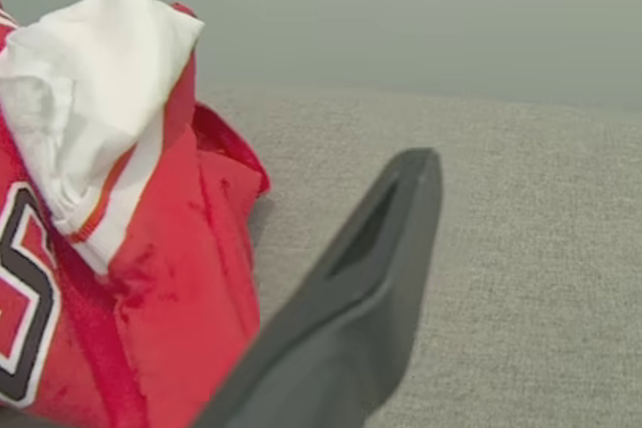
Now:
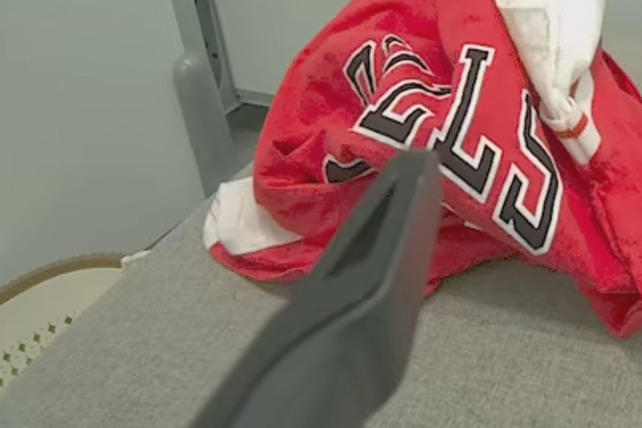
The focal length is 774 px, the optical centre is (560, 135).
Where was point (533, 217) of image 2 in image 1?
[7, 360]
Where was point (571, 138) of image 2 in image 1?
[80, 242]
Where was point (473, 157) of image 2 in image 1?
out of view
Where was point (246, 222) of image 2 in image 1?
out of view
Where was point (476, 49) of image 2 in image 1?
out of view
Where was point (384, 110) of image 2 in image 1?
out of view
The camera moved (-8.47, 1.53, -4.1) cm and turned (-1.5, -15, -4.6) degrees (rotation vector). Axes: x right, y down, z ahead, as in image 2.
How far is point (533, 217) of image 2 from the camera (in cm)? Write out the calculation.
Match in image 1: (7, 360)
Lens distortion: too large to triangulate
Estimated depth: about 27.6 cm
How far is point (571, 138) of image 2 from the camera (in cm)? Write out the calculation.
Match in image 1: (80, 242)
Lens distortion: small
Without the rotation = (80, 242) rotated by (1.5, 15, 4.6) degrees = (322, 184)
Shift in x = 322 - 571 = -249 px
Pixels from centre = 322 - 560 = -238 px
Depth = (focal length * move right - pixels from centre * move ahead) / shift = (774 * (-8.47) - (-238) * (-4.1)) / (-249) = (-6555.78 - 975.8) / (-249) = -7531.58 / (-249) = 30.2 cm
